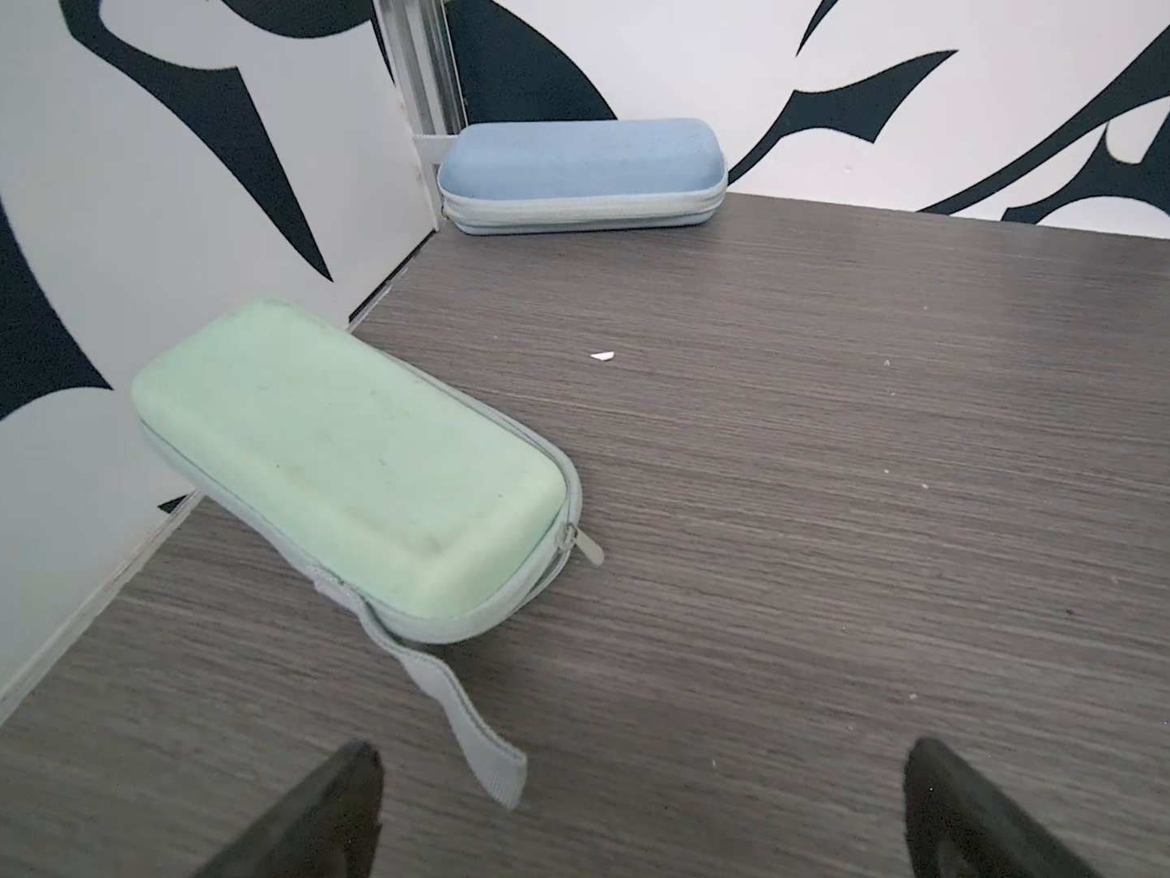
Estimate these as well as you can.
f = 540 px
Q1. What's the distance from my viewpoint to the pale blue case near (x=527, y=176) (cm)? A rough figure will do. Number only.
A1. 33

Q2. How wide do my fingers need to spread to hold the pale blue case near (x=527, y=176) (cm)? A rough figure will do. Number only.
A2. 7

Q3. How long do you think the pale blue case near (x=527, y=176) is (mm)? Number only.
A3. 179

